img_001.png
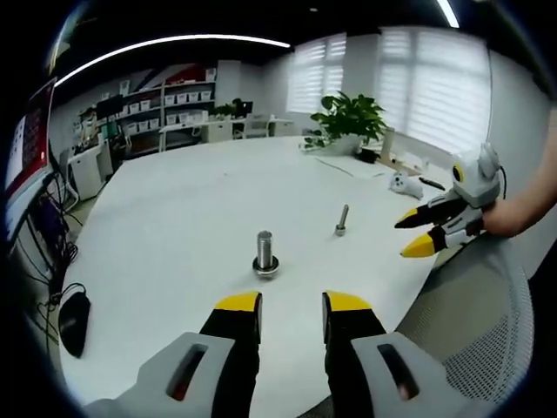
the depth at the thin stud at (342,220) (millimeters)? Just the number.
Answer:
333
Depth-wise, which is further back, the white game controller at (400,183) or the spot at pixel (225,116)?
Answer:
spot at pixel (225,116)
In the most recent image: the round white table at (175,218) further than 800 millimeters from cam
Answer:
no
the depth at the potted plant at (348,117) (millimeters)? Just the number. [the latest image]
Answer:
854
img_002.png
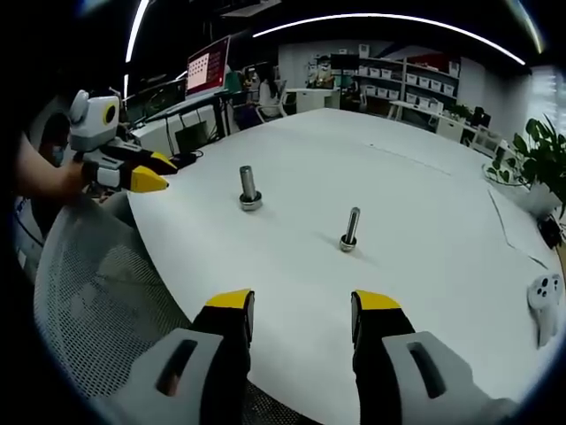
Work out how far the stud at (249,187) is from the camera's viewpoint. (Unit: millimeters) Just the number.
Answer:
270
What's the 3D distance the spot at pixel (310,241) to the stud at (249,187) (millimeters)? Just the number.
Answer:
119
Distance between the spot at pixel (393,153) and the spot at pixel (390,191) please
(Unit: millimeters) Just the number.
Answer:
227
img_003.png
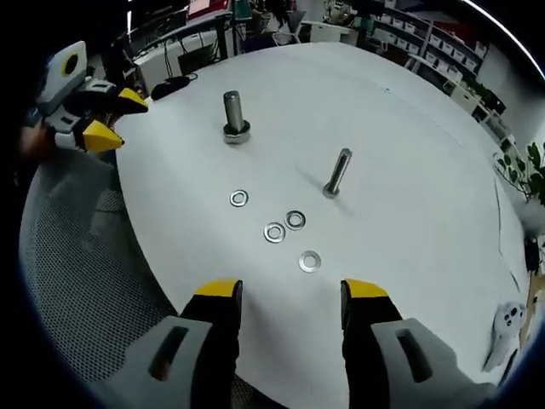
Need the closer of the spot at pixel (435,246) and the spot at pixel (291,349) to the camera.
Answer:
spot at pixel (291,349)
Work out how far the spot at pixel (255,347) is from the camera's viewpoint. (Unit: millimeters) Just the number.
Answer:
113
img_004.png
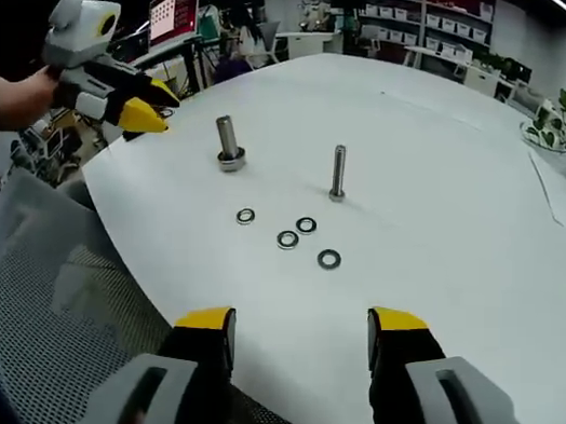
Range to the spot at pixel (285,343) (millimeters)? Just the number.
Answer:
140
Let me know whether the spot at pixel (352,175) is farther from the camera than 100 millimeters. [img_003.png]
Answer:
yes
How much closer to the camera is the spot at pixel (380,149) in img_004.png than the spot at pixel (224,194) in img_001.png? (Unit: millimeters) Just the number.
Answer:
159
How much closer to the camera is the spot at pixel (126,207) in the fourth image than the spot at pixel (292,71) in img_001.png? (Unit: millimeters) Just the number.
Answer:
3472
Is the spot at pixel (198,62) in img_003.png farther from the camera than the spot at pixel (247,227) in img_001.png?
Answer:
yes
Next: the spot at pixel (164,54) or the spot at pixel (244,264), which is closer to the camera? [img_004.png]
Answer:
spot at pixel (244,264)
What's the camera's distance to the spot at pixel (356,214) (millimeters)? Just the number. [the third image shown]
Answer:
174
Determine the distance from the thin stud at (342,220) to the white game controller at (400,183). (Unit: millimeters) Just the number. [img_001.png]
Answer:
379
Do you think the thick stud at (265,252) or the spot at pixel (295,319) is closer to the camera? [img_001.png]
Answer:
spot at pixel (295,319)
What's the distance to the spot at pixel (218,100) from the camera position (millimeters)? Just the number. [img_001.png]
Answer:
4565
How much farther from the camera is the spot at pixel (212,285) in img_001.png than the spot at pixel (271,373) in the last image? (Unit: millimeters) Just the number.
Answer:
99
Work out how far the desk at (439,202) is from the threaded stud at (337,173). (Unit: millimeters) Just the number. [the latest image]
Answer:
128
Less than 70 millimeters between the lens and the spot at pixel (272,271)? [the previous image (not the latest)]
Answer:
no
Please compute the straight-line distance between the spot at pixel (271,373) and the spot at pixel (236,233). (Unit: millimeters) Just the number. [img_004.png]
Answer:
128
